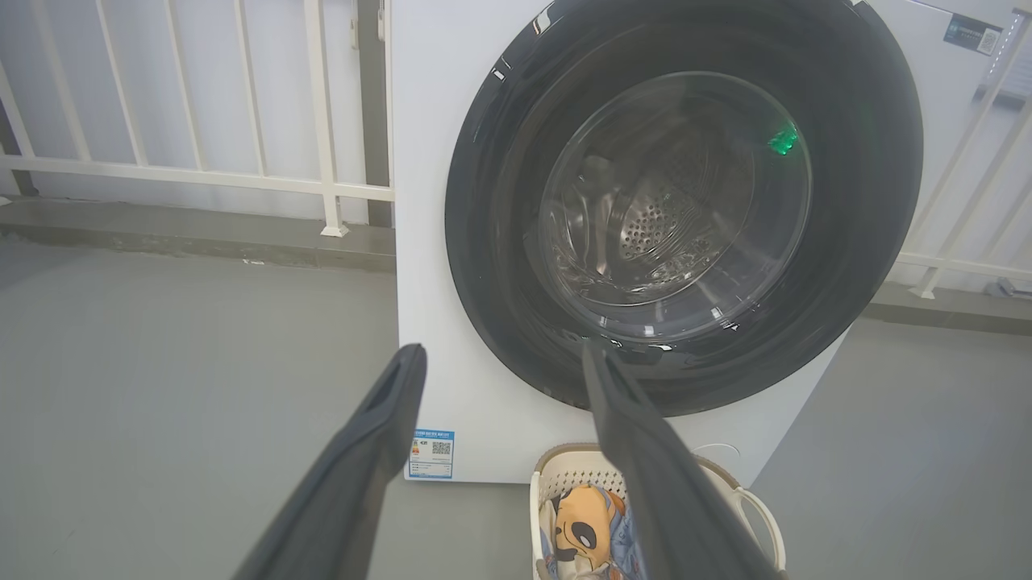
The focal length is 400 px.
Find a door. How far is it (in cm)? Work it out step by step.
Position in the image: (499, 242)
Edge pixels: (445, 208), (913, 208)
Apparent span = 913 − 445 = 468 px
Physical span ≈ 46.1 cm
Distance from the camera = focal length × physical span / apparent span = 400 × 46.1 / 468 = 39.4 cm
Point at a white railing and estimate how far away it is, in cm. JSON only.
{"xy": [202, 173], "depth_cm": 111.5}
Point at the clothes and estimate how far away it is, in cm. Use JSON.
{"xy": [584, 524], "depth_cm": 51.7}
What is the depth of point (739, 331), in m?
0.48
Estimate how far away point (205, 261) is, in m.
1.18
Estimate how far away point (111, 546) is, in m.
0.48
